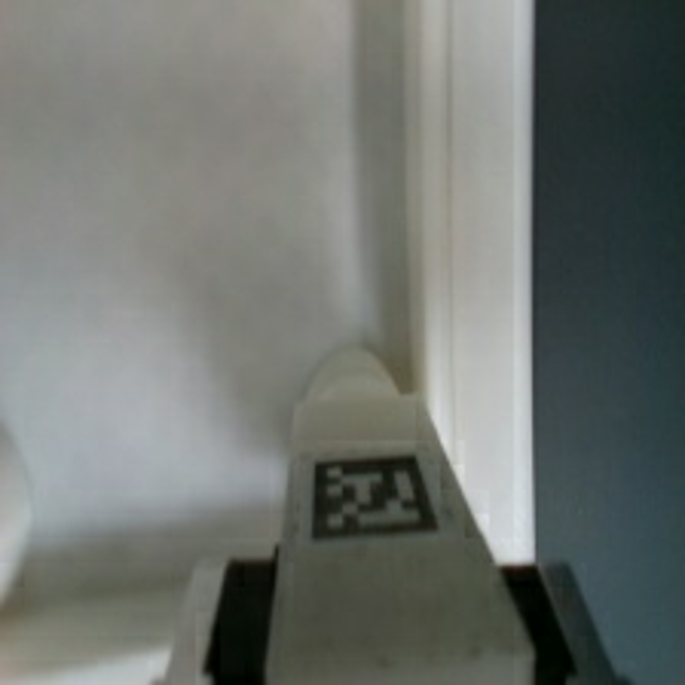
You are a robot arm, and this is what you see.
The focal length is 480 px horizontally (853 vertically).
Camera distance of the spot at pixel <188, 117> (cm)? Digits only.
13.8
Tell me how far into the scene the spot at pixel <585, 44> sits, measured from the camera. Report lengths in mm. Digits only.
147
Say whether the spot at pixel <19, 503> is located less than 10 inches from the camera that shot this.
Yes.
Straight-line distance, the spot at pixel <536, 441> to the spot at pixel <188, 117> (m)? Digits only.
0.121
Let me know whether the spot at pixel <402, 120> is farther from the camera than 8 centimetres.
Yes.
